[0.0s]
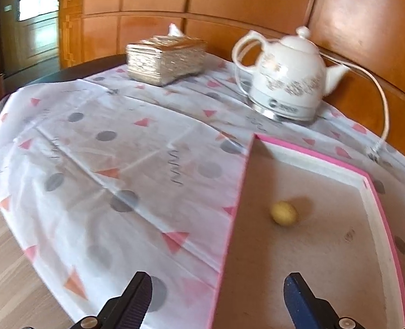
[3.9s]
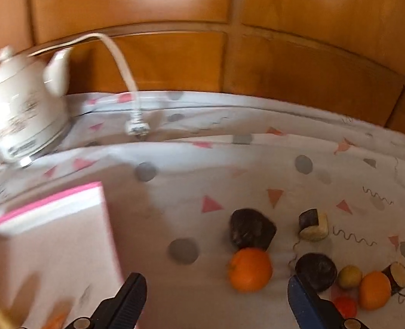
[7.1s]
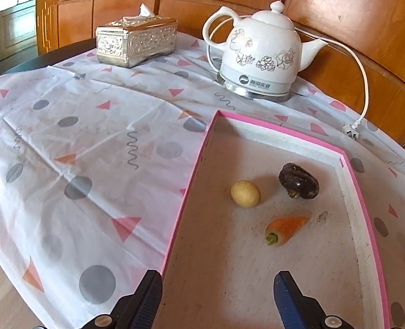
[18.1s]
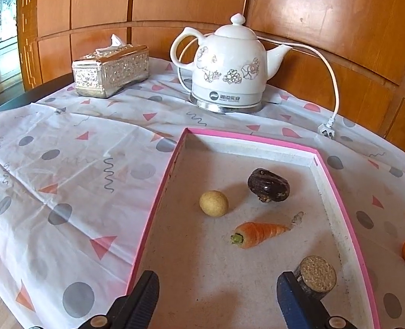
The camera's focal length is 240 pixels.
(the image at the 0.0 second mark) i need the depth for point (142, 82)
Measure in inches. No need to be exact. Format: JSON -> {"answer_in": 21}
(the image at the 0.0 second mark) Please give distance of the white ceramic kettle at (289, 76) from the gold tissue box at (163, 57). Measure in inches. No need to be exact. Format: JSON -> {"answer_in": 10}
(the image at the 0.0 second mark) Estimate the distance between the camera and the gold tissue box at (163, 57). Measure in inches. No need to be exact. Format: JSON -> {"answer_in": 18}
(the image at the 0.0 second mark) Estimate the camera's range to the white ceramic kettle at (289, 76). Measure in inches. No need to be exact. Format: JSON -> {"answer_in": 15}
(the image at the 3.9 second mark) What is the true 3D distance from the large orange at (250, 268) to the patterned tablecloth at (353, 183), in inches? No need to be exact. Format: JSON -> {"answer_in": 10}
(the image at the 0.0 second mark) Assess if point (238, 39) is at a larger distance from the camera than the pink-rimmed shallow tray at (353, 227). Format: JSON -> {"answer": true}
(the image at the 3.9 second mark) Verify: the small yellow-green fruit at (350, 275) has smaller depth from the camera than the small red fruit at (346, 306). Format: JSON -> {"answer": false}
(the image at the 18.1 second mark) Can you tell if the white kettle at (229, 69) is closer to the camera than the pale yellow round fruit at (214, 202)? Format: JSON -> {"answer": false}
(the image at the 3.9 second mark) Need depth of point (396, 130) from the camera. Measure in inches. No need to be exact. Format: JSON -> {"answer_in": 17}
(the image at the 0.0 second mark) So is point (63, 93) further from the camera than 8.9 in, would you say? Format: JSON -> {"answer": true}
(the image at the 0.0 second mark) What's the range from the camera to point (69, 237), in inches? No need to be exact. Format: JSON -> {"answer_in": 8}
